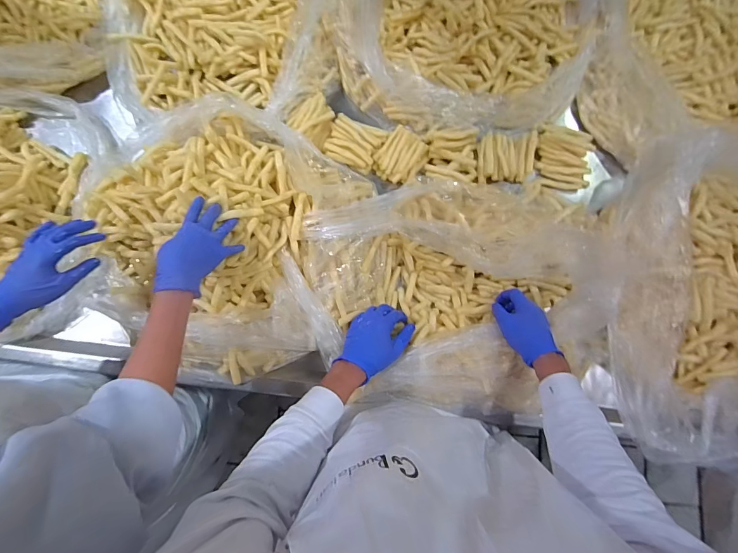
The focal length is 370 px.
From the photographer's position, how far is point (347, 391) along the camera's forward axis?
1.804 ft

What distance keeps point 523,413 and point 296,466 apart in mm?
398

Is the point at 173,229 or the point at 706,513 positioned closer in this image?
the point at 173,229

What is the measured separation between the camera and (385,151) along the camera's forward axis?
762 millimetres

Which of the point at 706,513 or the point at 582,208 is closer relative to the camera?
the point at 582,208

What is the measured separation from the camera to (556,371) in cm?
57.4

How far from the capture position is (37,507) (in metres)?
0.31

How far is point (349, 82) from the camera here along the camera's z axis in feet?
2.65

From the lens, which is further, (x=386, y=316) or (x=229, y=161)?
(x=229, y=161)

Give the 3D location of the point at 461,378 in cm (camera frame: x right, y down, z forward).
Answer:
(15.6, 17.2, 63.0)

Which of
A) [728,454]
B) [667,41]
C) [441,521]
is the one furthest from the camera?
[667,41]

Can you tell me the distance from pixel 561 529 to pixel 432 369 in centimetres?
30.8

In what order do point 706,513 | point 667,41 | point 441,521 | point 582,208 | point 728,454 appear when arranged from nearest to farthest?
point 441,521
point 728,454
point 582,208
point 667,41
point 706,513

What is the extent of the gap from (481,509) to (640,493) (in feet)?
0.74

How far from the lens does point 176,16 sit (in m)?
0.78

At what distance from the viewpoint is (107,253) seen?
711 millimetres

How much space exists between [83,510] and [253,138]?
2.185 ft

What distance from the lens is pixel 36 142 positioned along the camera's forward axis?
2.494ft

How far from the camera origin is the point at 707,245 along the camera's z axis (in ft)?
2.27

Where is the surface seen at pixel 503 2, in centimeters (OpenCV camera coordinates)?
(29.1, -59.2, 80.4)

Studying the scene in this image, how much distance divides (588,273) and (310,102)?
0.64m

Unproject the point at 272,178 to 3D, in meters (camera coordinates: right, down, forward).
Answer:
(-0.193, -0.196, 0.741)

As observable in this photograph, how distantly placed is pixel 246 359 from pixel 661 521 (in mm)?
598
